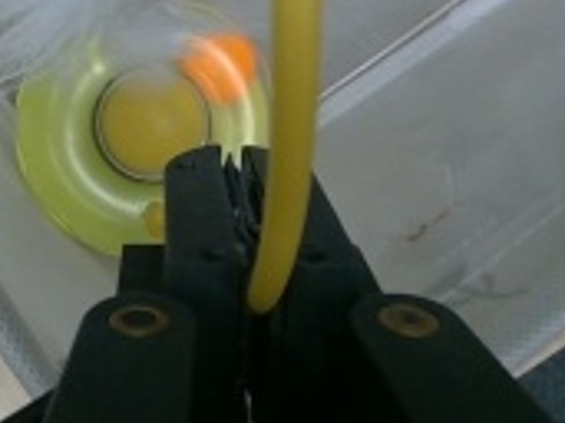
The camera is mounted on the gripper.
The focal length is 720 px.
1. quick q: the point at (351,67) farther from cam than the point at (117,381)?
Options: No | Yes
Yes
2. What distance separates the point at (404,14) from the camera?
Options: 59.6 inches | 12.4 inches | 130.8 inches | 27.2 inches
12.4 inches
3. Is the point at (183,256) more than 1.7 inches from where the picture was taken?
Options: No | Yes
Yes
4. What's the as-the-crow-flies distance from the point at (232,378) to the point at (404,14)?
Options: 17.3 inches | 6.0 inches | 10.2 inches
10.2 inches
